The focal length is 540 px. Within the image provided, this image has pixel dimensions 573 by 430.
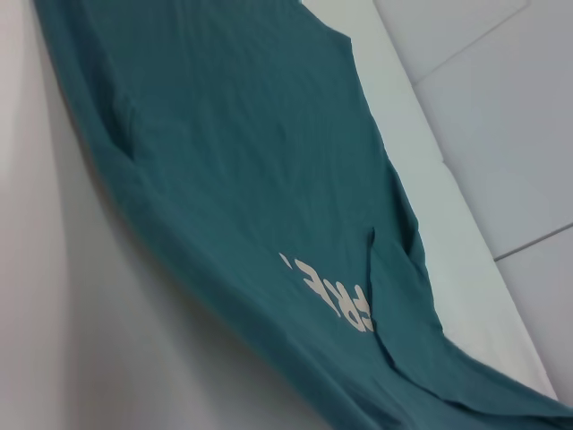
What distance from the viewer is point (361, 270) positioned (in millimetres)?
519

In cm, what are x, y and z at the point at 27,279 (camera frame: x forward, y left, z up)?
(25.5, 11.7, -2.8)

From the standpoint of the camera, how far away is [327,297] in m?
0.451

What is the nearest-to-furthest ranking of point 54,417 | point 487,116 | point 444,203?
point 54,417 < point 444,203 < point 487,116

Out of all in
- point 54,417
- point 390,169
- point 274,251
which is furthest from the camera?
point 390,169

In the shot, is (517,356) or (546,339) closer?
(517,356)

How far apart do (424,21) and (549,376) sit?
70.0cm

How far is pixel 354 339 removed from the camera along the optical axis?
1.472ft

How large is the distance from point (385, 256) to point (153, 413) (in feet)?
1.168

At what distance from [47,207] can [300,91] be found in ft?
1.228

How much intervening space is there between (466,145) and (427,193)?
0.246 m

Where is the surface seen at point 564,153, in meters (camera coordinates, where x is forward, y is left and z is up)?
(0.910, -0.468, 0.108)

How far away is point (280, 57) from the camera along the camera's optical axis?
60.2 cm

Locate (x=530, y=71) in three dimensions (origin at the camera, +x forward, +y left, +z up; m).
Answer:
(0.965, -0.437, 0.258)

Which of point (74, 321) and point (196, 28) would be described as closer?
point (74, 321)

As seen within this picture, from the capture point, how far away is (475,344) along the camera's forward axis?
67.2cm

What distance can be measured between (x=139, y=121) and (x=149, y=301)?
130 mm

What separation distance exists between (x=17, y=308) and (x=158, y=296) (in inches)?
3.25

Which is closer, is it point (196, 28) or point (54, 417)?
point (54, 417)

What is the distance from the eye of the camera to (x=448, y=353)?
0.567m

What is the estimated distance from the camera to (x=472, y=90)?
102.3 centimetres

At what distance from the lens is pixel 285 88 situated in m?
0.580

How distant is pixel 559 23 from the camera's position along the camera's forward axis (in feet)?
3.112
